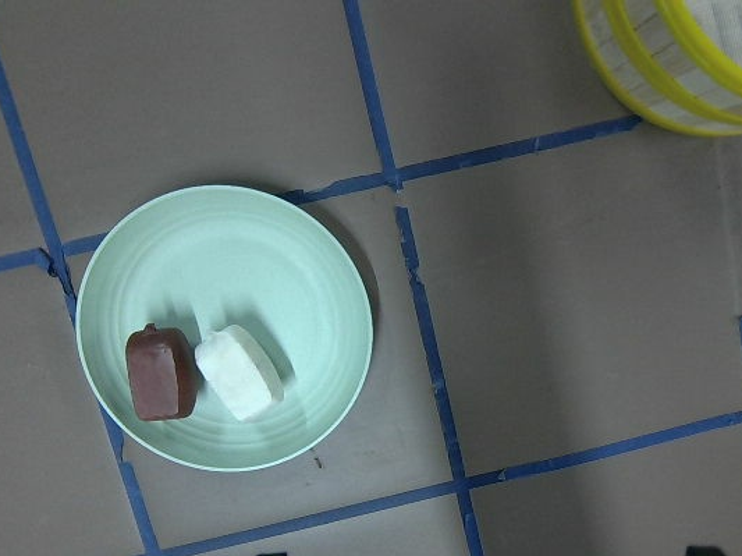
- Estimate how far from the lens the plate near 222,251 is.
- 45.4 cm.
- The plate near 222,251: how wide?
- I'd say 19.9 cm.
